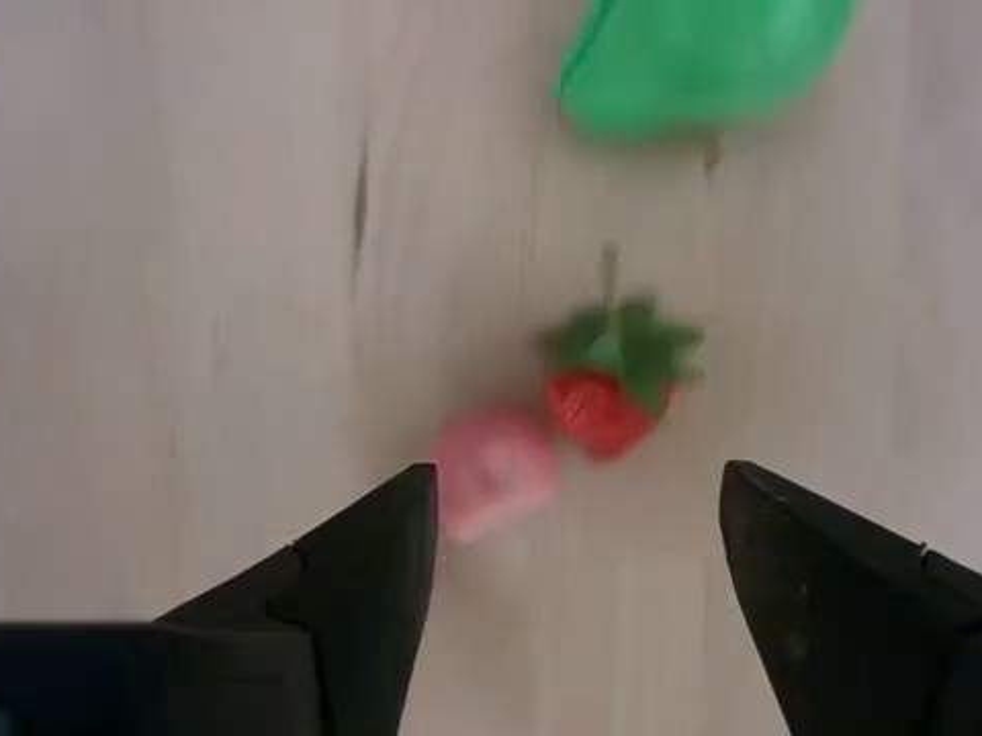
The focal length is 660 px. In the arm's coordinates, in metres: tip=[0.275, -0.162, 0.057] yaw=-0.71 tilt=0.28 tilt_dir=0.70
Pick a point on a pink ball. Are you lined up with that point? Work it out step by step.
Pink ball: pixel (498, 461)
Spot straight below the gripper: (537, 443)
Gap right in the image ≈ -0.010 m
Gap up in the image ≈ -0.003 m
Image right, in the arm's axes = (cos(yaw), sin(yaw)) = (cos(-0.71), sin(-0.71)) = (0.758, -0.652)
Image up, in the arm's axes = (-sin(yaw), cos(yaw)) = (0.652, 0.758)
Move = gap right · image right + gap up · image up = -0.010 · (0.758, -0.652) + (-0.003) · (0.652, 0.758) = (-0.010, 0.004) m
Goal = tip + move = (0.275, -0.162) + (-0.010, 0.004) = (0.265, -0.158) m
Length of the move = √((-0.010)² + 0.004²) = 0.011 m
Lined up (within 0.02 m)? 0.011 < 0.02, so yes
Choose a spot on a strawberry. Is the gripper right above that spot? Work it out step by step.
Strawberry: pixel (620, 350)
Spot straight below the gripper: (537, 443)
Gap right in the image ≈ 0.020 m
Gap up in the image ≈ 0.021 m
Image right, in the arm's axes = (cos(yaw), sin(yaw)) = (cos(-0.71), sin(-0.71)) = (0.758, -0.652)
Image up, in the arm's axes = (-sin(yaw), cos(yaw)) = (0.652, 0.758)
Move = gap right · image right + gap up · image up = 0.020 · (0.758, -0.652) + 0.021 · (0.652, 0.758) = (0.029, 0.003) m
Goal = tip + move = (0.275, -0.162) + (0.029, 0.003) = (0.304, -0.159) m
Length of the move = √(0.029² + 0.003²) = 0.029 m
Lined up (within 0.02 m)? 0.029 ≥ 0.02, so no
